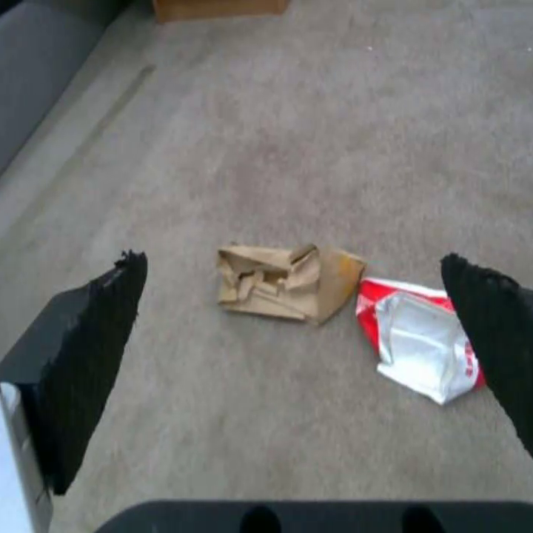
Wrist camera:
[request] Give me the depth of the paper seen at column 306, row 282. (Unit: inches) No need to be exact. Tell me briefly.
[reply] The paper seen at column 306, row 282 is at a depth of 16 inches.
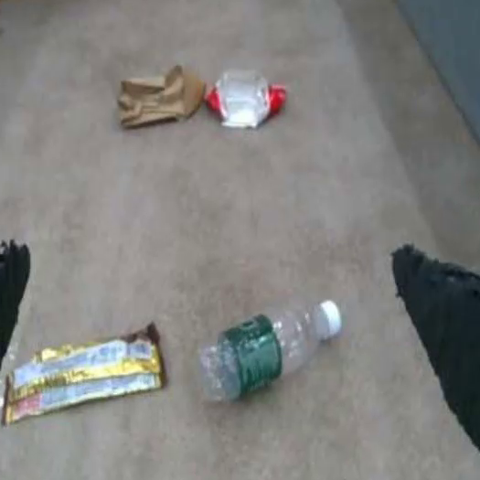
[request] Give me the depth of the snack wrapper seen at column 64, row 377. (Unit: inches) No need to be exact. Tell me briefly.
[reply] The snack wrapper seen at column 64, row 377 is at a depth of 22 inches.
